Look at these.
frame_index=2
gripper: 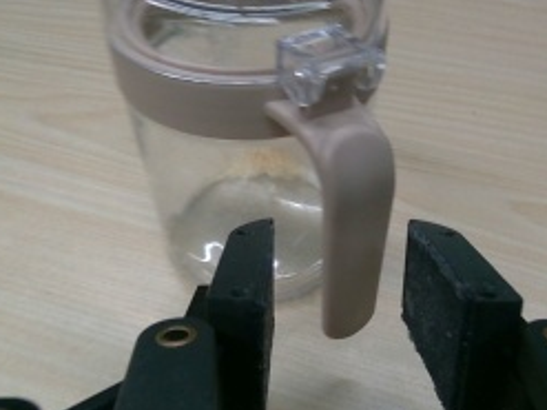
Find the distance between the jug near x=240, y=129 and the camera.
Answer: 12.9 cm
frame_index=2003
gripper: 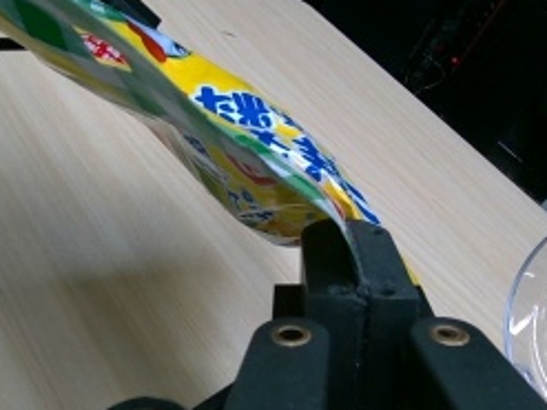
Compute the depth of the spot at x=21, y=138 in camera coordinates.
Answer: 29.6 cm
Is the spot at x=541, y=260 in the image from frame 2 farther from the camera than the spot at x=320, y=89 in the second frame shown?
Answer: no
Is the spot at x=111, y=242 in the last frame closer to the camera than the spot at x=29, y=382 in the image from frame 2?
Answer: no
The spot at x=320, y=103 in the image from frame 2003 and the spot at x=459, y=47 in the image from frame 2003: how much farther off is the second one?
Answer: 147.6 cm
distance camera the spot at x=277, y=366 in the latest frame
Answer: 6.6 cm
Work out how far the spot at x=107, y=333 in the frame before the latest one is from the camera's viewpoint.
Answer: 17.4 cm
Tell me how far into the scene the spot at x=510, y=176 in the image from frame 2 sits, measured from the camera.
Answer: 22.7 cm
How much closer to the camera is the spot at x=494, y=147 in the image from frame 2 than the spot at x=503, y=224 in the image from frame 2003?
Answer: 22.1 cm
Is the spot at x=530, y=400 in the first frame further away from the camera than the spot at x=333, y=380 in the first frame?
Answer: no
